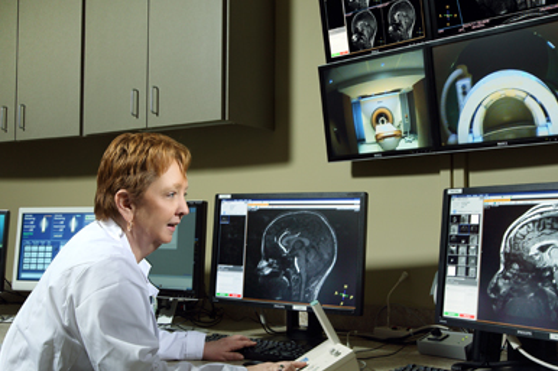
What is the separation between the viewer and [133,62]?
8.15 feet

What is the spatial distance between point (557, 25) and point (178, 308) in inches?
67.2

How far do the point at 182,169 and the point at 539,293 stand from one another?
909mm

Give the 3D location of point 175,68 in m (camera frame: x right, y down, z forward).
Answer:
(-0.41, -0.46, 2.36)

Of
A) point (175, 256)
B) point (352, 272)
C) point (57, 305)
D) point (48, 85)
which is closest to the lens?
point (57, 305)

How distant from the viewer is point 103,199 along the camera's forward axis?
1.44 metres

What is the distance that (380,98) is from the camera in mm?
2085

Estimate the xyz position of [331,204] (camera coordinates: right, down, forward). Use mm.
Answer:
(165, 59, 1856)

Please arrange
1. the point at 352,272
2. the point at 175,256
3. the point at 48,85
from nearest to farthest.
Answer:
the point at 352,272 < the point at 175,256 < the point at 48,85

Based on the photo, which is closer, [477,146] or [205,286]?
[477,146]

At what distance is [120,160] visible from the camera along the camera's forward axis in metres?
1.43

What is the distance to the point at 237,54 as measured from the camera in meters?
2.30

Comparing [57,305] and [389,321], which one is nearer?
[57,305]

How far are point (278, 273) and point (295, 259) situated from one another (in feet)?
0.26

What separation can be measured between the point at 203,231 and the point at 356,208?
0.69 m

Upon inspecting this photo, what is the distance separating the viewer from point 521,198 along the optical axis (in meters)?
1.45

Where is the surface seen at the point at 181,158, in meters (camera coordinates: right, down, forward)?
(-0.25, -0.07, 1.50)

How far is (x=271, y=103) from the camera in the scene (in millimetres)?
2458

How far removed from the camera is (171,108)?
236 cm

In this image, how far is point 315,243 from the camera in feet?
6.09

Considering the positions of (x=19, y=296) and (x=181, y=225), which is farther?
(x=19, y=296)

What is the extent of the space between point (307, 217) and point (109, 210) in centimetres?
68

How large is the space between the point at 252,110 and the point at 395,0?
0.69 meters
